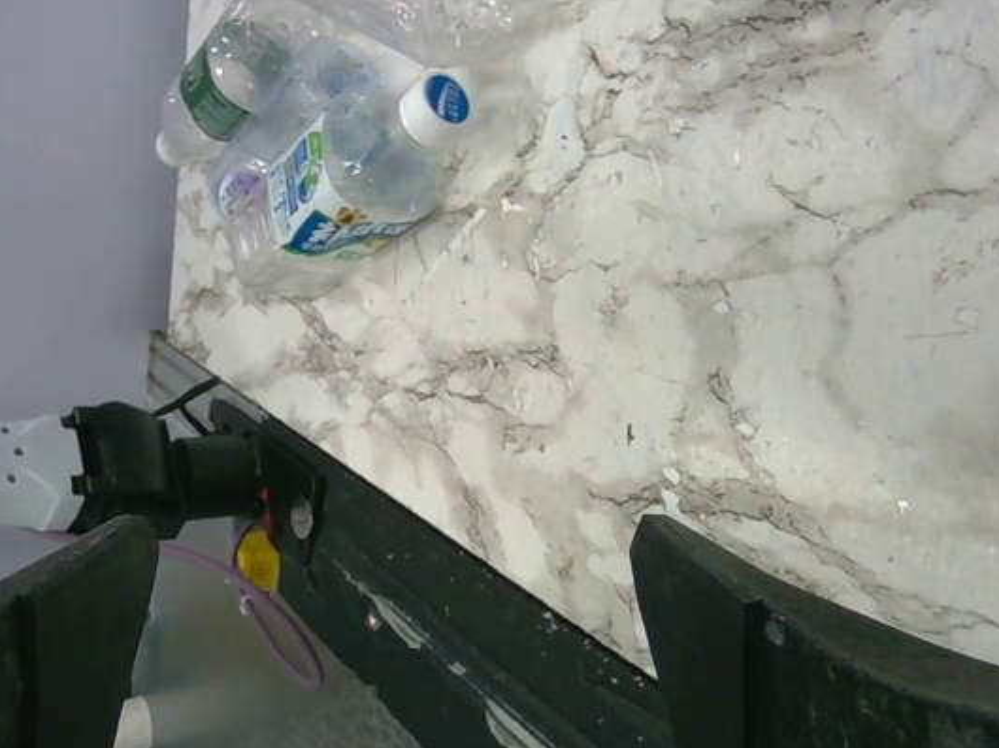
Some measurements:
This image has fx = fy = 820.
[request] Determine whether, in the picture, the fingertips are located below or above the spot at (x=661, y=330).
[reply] In the picture, the fingertips are below the spot at (x=661, y=330).
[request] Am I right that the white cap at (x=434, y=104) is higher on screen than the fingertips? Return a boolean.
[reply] True.
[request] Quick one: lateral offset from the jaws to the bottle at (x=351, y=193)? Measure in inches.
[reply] Around 1.1 in left.
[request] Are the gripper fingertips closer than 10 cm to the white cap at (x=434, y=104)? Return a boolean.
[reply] False
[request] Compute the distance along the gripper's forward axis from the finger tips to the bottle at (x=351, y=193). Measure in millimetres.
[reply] The bottle at (x=351, y=193): 270 mm.
